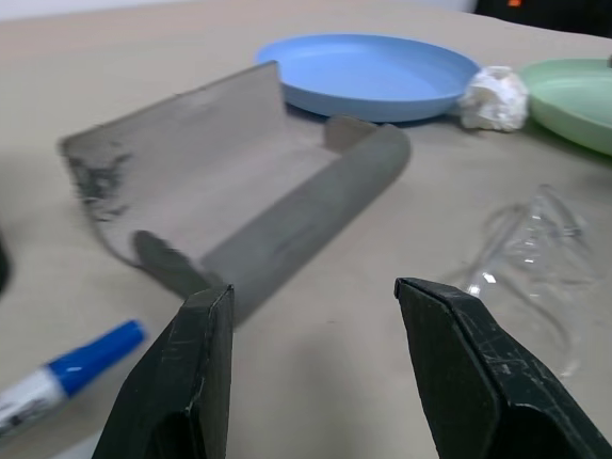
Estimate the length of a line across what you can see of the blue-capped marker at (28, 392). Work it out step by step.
Actual span ≈ 1.2 cm
Edges: (21, 380), (43, 414)
Span in pixels = √((43 − 21)² + (414 − 380)²) = 40 px
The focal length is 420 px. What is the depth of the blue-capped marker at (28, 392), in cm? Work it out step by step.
Distance from the camera = focal length × actual span ÷ span in pixels = 420 × 1.2 ÷ 40 = 12.6 cm
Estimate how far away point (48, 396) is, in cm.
11.9
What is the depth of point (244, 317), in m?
0.152
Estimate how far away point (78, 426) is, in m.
0.119
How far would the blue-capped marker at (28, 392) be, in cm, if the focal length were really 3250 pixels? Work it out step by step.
Distance from the camera = focal length × actual span ÷ span in pixels = 3250 × 1.2 ÷ 40 = 97.5 cm
